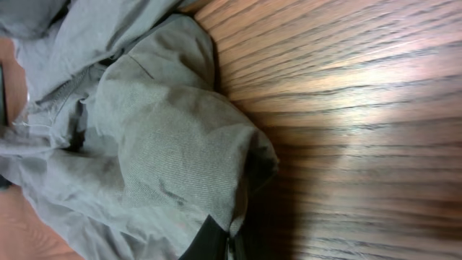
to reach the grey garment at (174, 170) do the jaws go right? no
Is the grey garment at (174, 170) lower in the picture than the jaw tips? no
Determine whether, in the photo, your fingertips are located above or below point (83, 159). below
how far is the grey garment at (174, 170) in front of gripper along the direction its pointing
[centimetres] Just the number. 1.1
